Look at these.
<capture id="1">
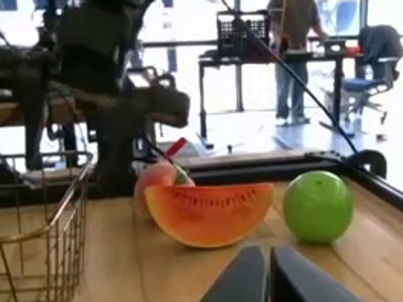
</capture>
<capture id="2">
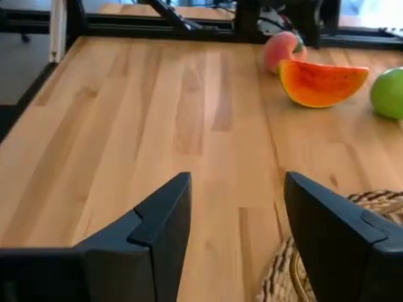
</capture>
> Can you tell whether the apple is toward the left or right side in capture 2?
right
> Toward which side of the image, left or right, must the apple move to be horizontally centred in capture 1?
left
